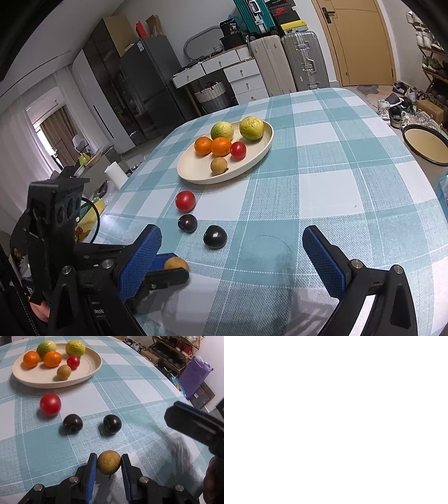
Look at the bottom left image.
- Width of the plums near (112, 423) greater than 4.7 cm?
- no
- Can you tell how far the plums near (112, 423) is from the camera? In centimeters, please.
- Roughly 17.2 cm from the viewpoint.
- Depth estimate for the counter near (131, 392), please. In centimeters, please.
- Close to 26.3 cm.
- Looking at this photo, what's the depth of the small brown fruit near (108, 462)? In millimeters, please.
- The small brown fruit near (108, 462) sits about 109 mm away.
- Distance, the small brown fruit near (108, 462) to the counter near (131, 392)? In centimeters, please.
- approx 19.7 cm
